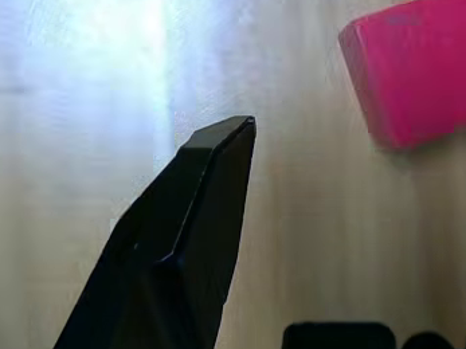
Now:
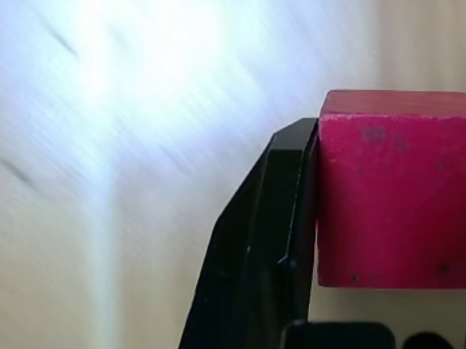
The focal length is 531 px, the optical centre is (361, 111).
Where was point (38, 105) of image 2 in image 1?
out of view
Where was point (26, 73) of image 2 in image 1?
out of view
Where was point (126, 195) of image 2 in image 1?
out of view
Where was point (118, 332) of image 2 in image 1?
[173, 70]
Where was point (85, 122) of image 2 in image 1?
out of view
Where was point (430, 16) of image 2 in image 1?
out of view
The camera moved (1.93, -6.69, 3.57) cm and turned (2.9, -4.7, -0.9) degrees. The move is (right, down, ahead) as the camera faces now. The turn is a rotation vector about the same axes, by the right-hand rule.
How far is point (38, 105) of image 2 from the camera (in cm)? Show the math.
Match in image 1: out of view, so can't triangulate
Depth by eye ≈ 15.2 cm
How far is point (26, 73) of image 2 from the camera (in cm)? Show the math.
Match in image 1: out of view, so can't triangulate
Depth by eye ≈ 15.3 cm
